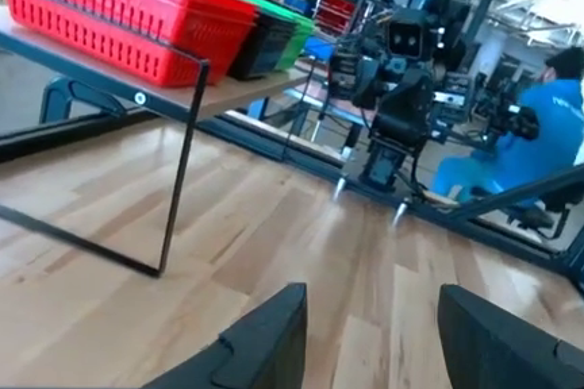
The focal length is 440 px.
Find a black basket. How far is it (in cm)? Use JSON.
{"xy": [271, 35], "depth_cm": 43.5}
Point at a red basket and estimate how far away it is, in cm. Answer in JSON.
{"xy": [183, 14], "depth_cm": 28.0}
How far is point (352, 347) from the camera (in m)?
0.378
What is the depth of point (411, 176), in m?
0.734
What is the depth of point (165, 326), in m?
0.320
